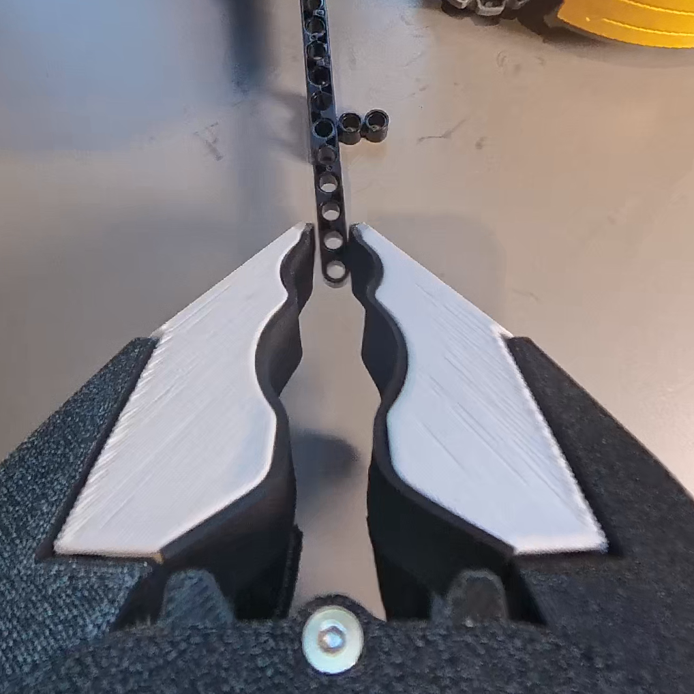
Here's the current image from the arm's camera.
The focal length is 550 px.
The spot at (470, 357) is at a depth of 9.2 cm.
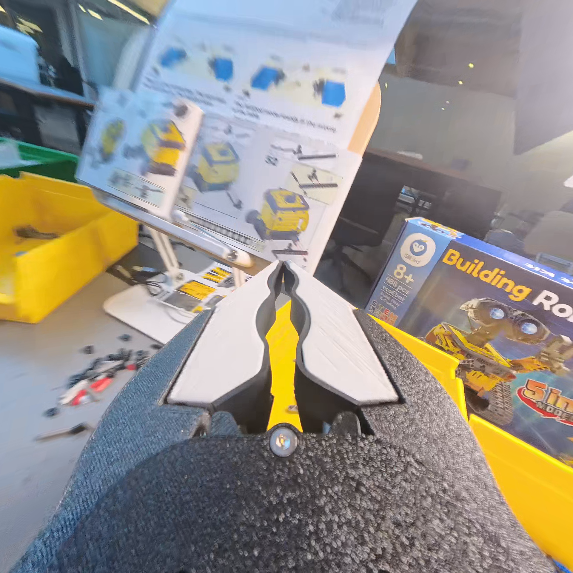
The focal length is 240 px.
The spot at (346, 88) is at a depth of 23.4 cm.
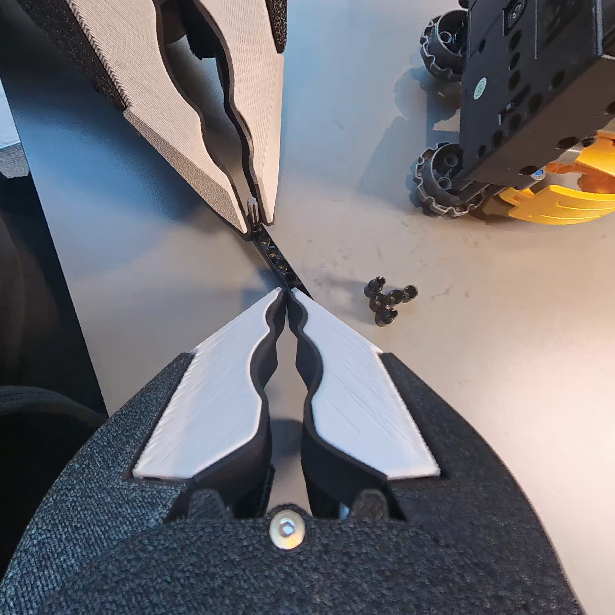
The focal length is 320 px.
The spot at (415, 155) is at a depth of 19.2 cm.
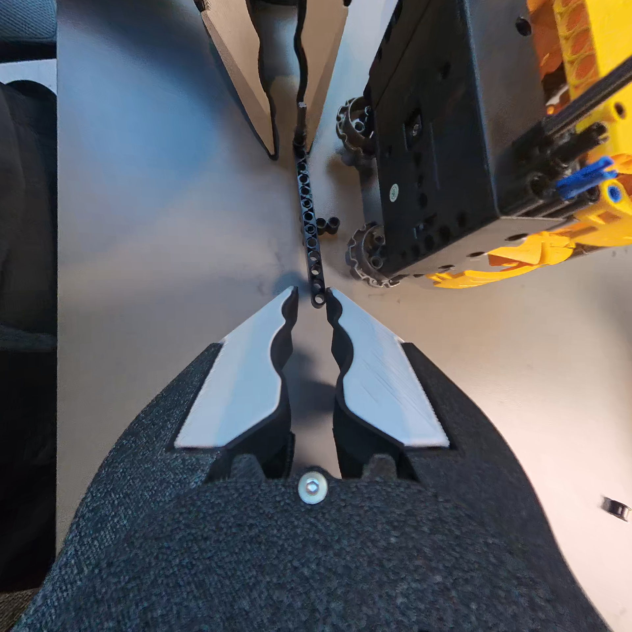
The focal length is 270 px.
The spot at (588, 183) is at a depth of 6.4 cm.
